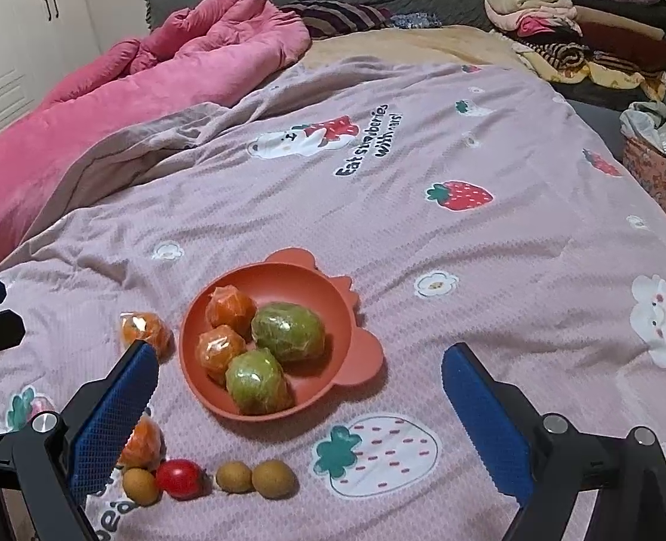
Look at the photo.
farther object (pixel column 578, row 301 | pixel column 113, row 194) - pixel column 113, row 194
pixel column 131, row 211 depth value - 43 centimetres
line length pixel column 337, row 22 to pixel column 87, row 56 - 206 centimetres
further back: pixel column 87, row 56 or pixel column 337, row 22 - pixel column 87, row 56
measured distance pixel column 113, row 194 to pixel column 131, row 211 - 8 centimetres
